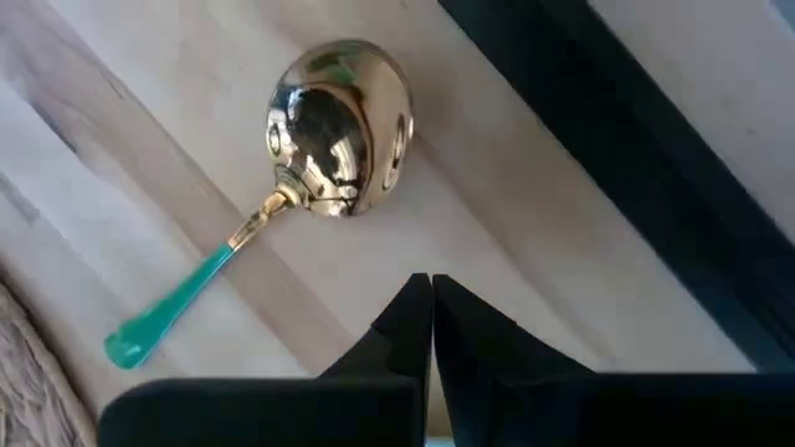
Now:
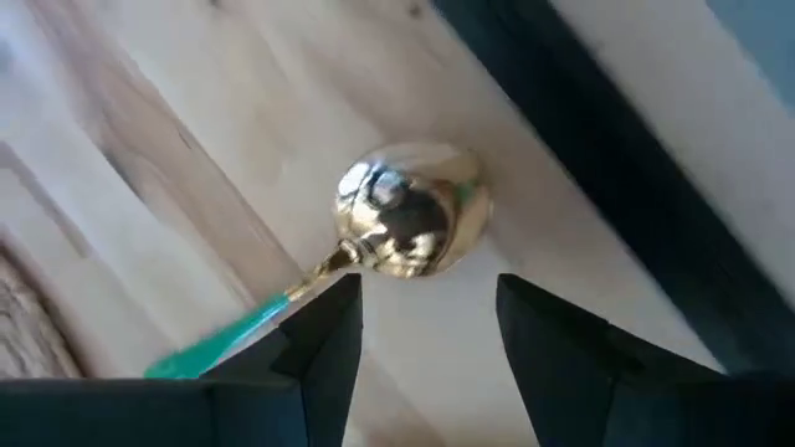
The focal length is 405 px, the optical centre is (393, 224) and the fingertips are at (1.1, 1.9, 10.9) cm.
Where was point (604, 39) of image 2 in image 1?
out of view
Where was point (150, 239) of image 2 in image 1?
[92, 197]
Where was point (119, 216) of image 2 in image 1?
[60, 177]
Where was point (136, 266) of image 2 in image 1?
[81, 229]
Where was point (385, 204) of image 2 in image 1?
[293, 117]
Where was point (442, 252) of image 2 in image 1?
[369, 171]
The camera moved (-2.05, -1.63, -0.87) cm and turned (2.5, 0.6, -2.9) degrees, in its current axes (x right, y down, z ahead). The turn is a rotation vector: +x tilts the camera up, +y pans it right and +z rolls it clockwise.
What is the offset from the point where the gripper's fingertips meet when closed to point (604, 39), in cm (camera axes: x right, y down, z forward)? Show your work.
In image 1: out of view, so can't triangulate
Depth ≈ 10.1 cm
Right of the camera = (x - centre x) · depth / focal length = (604 - 393) · 10.1 / 405 = 5.3 cm
Down from the camera = (y - centre y) · depth / focal length = (39 - 224) · 10.1 / 405 = -4.6 cm
From the fingertips = (right, down, depth) - fingertips = (5.3, -4.6, 10.1) - (1.1, 1.9, 10.9) = (4.2, -6.5, -0.8) cm
Would closing now pinch that exact spot? no
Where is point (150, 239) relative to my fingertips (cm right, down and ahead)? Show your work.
In image 1: (92, 197)
Lens distortion: small
Corrected for the turn = (92, 197) rotated by (-2.5, -0.6, 2.9) degrees = (88, 199)
Parallax in x = 88 - 150 = -62 px
Pixels from centre = 88 - 393 = -305 px
Depth = (focal length · move right - pixels from centre · move ahead) / parallax = (405 · (-2.05) - (-305) · (-0.87)) / (-62) = (-830.25 - 265.35) / (-62) = -1095.6 / (-62) = 17.7 cm
Right of the camera = (x - centre x) · depth / focal length = (150 - 393) · 17.7 / 405 = -10.6 cm
Down from the camera = (y - centre y) · depth / focal length = (239 - 224) · 17.7 / 405 = 0.7 cm
From the fingertips = (right, down, depth) - fingertips = (-10.6, 0.7, 17.7) - (1.1, 1.9, 10.9) = (-11.7, -1.2, 6.8) cm
Would closing now pinch that exact spot? no
